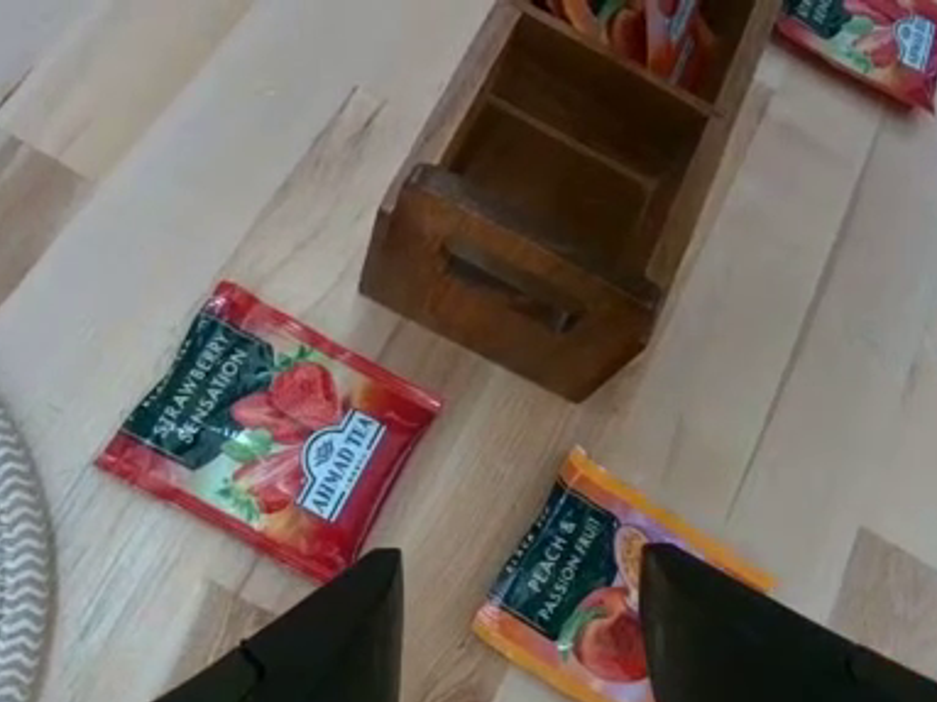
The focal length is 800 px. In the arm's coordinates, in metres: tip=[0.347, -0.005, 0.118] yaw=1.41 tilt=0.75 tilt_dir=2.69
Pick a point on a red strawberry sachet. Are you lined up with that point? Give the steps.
Red strawberry sachet: pixel (267, 439)
Where the gripper would land if lowered straight down: (383, 667)
Offset right in the picture ~ -0.036 m
Offset up in the picture ~ 0.060 m
Picture right, in the arm's axes = (cos(yaw), sin(yaw)) = (cos(1.41), sin(1.41)) = (0.160, 0.987)
Picture up, in the arm's axes = (-sin(yaw), cos(yaw)) = (-0.987, 0.160)
Move = offset right * picture right + offset up * picture up = -0.036 * (0.160, 0.987) + 0.060 * (-0.987, 0.160) = (-0.065, -0.026) m
Goal = tip + move = (0.347, -0.005) + (-0.065, -0.026) = (0.282, -0.031) m
Length of the move = sqrt((-0.065)**2 + (-0.026)**2) = 0.070 m
Lined up (within 0.02 m)? 0.070 >= 0.02, so no
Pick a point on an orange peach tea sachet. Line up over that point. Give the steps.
Orange peach tea sachet: pixel (556, 620)
Where the gripper would land if lowered straight down: (383, 667)
Offset right in the picture ~ 0.049 m
Offset up in the picture ~ 0.013 m
Picture right, in the arm's axes = (cos(yaw), sin(yaw)) = (cos(1.41), sin(1.41)) = (0.160, 0.987)
Picture up, in the arm's axes = (-sin(yaw), cos(yaw)) = (-0.987, 0.160)
Move = offset right * picture right + offset up * picture up = 0.049 * (0.160, 0.987) + 0.013 * (-0.987, 0.160) = (-0.005, 0.050) m
Goal = tip + move = (0.347, -0.005) + (-0.005, 0.050) = (0.342, 0.045) m
Length of the move = sqrt((-0.005)**2 + 0.050**2) = 0.050 m
Lined up already (within 0.02 m)? 0.050 >= 0.02, so no
